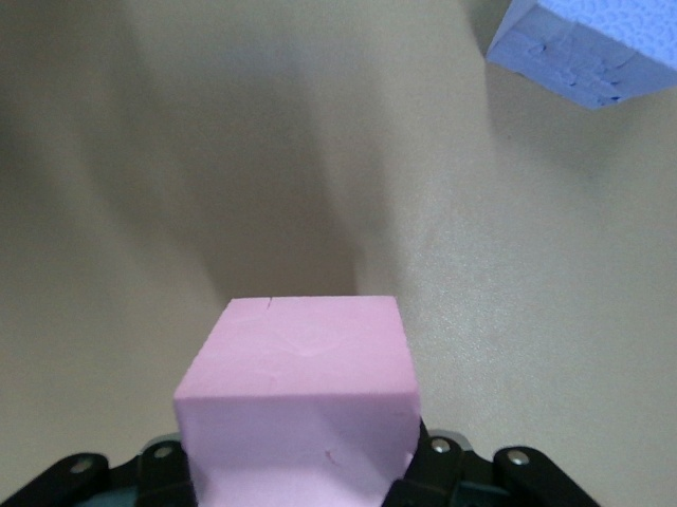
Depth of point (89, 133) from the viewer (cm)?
About 21.2 cm.
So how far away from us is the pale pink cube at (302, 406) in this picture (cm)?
About 10.6 cm.
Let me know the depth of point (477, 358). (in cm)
About 22.3 cm.
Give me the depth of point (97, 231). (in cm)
About 22.2 cm.
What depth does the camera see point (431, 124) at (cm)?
About 20.1 cm.
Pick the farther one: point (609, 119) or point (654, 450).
Point (654, 450).
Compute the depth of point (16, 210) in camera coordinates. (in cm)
About 22.2 cm.
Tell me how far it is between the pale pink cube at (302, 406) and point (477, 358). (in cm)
About 14.5 cm.
